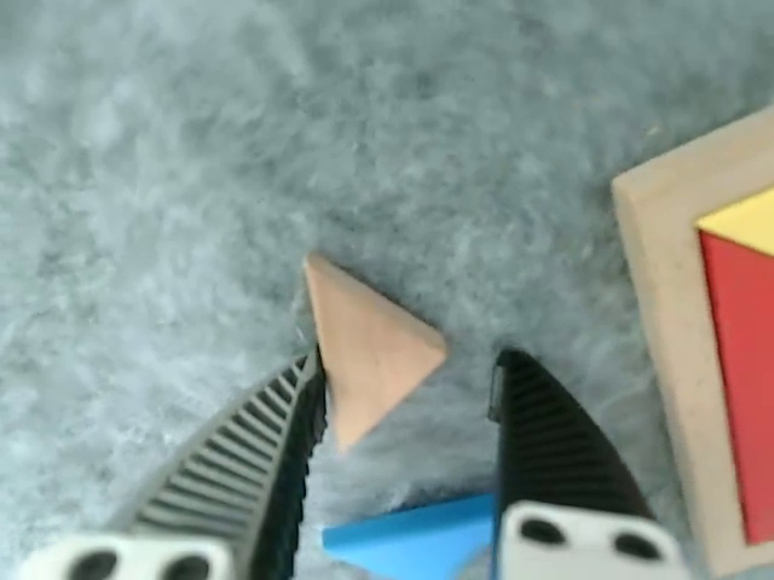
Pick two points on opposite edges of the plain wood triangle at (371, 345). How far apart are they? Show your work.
True size ~ 2.5 cm
Edge pixels: (321, 354), (441, 333)
Size in pixels = sqrt((441 - 321)**2 + (354 - 333)**2) = 122 px
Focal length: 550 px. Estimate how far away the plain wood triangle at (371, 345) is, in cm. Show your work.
Distance = focal length * true size / size in pixels = 550 * 2.5 / 122 = 11.3 cm
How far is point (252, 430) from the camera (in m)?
0.096
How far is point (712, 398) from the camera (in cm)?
11.7
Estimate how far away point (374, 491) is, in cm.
13.5
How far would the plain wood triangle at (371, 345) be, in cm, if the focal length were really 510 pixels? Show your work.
Distance = focal length * true size / size in pixels = 510 * 2.5 / 122 = 10.5 cm
